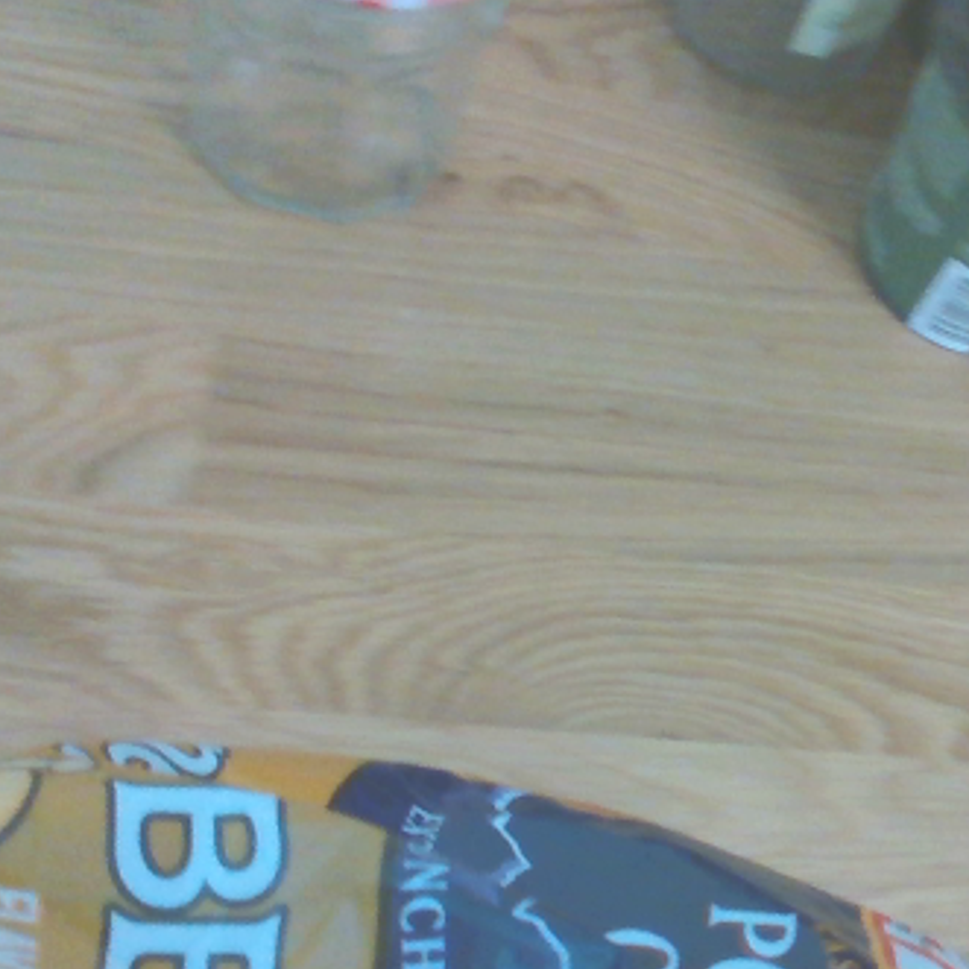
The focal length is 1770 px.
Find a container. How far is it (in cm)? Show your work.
Location: (332, 71)
Opposite edges: (191, 90), (464, 90)
Size in pixels = 464 - 191 = 273 px
Physical size ≈ 6.8 cm
Distance = focal length · physical size / size in pixels = 1770 · 6.8 / 273 = 44.1 cm
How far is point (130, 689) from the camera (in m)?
0.406
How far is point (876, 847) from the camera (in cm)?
44.2
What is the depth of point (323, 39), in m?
0.414
